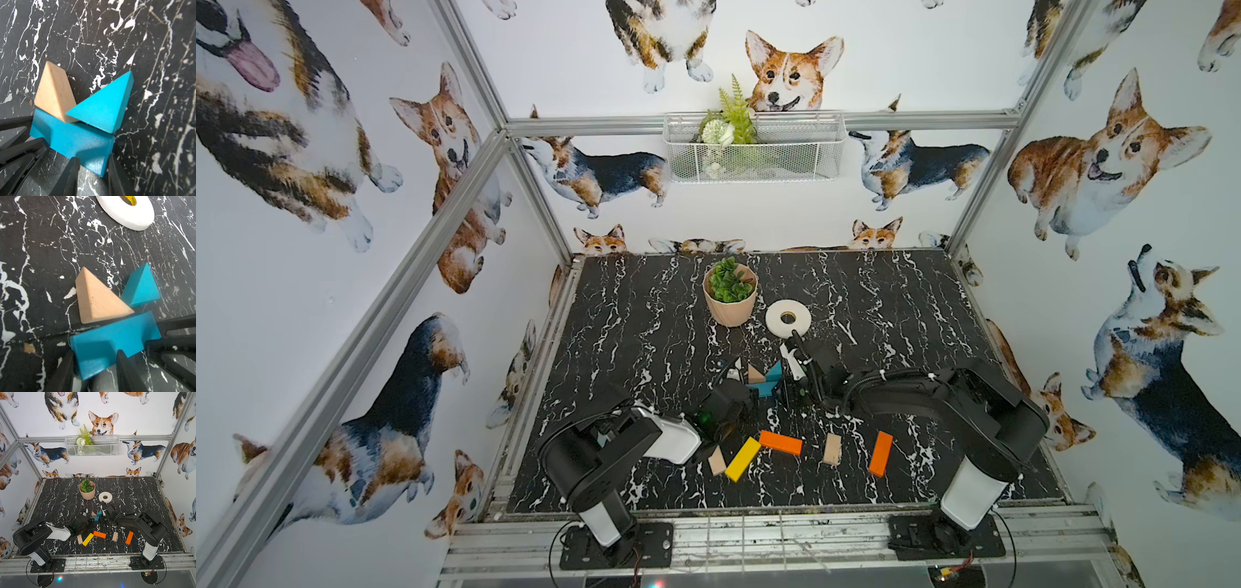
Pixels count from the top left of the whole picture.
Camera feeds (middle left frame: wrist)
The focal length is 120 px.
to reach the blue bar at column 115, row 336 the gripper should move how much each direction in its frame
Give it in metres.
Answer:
0.015 m right, 0.014 m up and 0.006 m forward from the fingertips.
